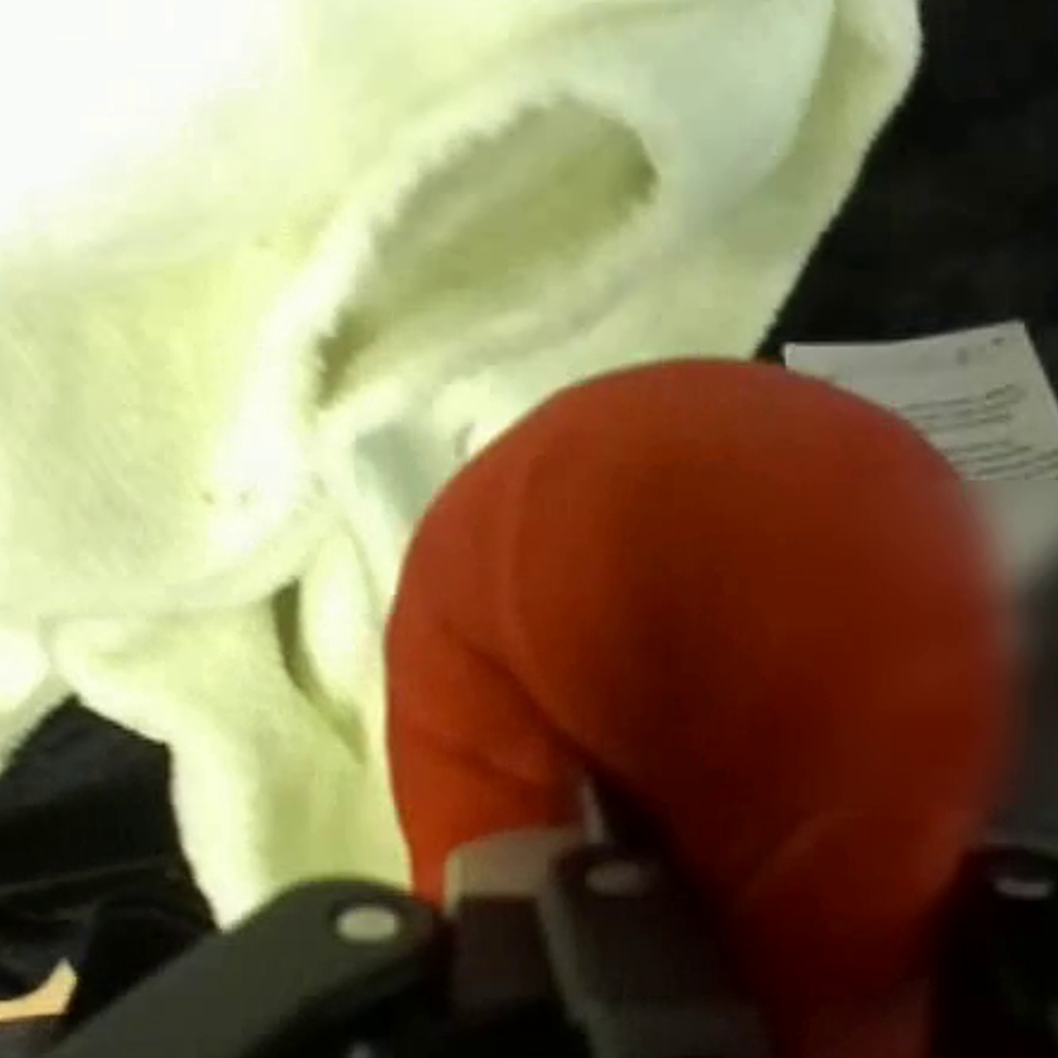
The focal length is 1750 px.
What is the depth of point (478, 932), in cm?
12.4
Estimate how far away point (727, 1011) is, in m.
0.10
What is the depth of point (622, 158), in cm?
20.0
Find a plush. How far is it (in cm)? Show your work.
Location: (696, 583)
Edges: (387, 678), (988, 822)
Apparent span = √((988 - 387)² + (822 - 678)²) = 618 px
Real span ≈ 5.2 cm
Depth = focal length × real span / apparent span = 1750 × 5.2 / 618 = 14.7 cm
